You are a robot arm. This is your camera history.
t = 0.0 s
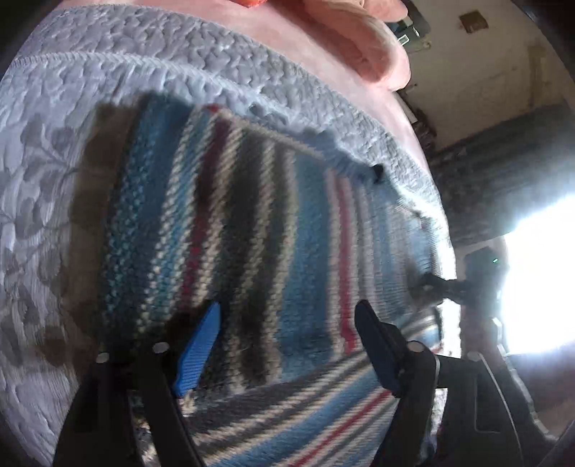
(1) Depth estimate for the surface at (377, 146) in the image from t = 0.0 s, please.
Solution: Roughly 14 inches from the viewpoint.
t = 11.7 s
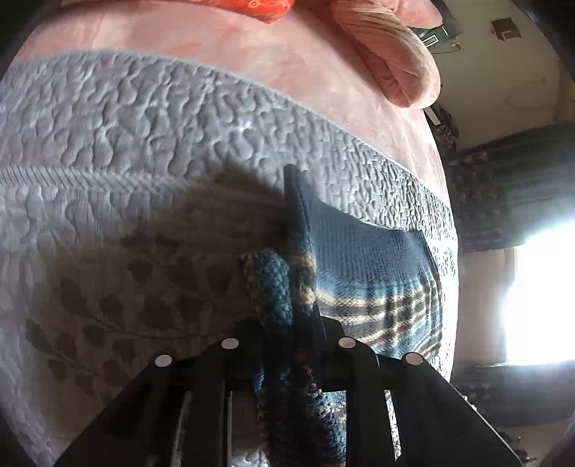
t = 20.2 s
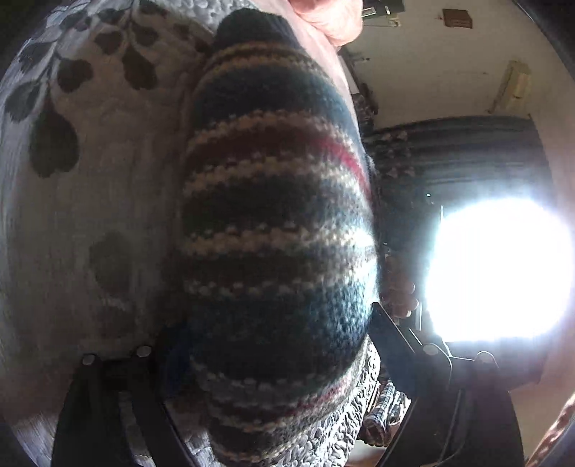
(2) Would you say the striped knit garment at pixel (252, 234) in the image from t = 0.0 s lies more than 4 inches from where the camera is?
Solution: yes
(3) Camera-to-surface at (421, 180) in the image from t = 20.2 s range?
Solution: Depth: 79 inches.
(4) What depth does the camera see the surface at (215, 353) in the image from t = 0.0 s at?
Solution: Estimated at 4 inches.
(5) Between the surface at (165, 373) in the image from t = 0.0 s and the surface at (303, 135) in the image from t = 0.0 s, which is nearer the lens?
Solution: Closer: the surface at (165, 373) in the image from t = 0.0 s
